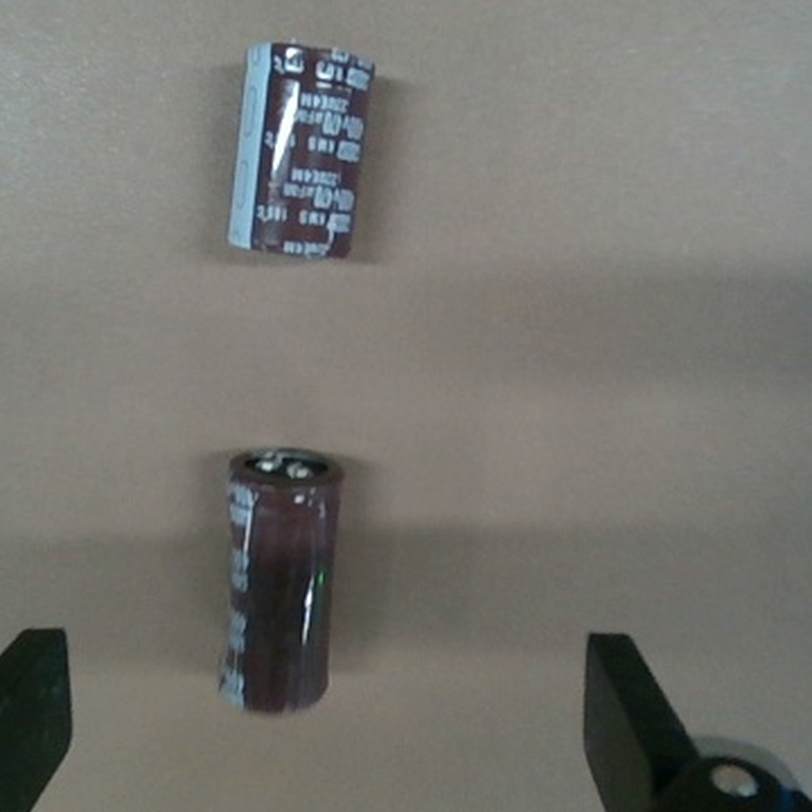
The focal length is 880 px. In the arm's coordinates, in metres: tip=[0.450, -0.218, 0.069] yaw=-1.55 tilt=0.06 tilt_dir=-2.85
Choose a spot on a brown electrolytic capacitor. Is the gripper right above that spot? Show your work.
Brown electrolytic capacitor: pixel (280, 488)
Going straight down, the gripper lands at: (337, 565)
Offset right in the picture ≈ -0.013 m
Offset up in the picture ≈ 0.023 m
Picture right, in the arm's axes = (cos(yaw), sin(yaw)) = (cos(-1.55), sin(-1.55)) = (0.021, -1.000)
Picture up, in the arm's axes = (-sin(yaw), cos(yaw)) = (1.000, 0.021)
Move = offset right * picture right + offset up * picture up = -0.013 * (0.021, -1.000) + 0.023 * (1.000, 0.021) = (0.023, 0.013) m
Goal = tip + move = (0.450, -0.218) + (0.023, 0.013) = (0.473, -0.205) m
Length of the move = sqrt(0.023^2 + 0.013^2) = 0.026 m
Lined up (within 0.02 m)? 0.026 >= 0.02, so no
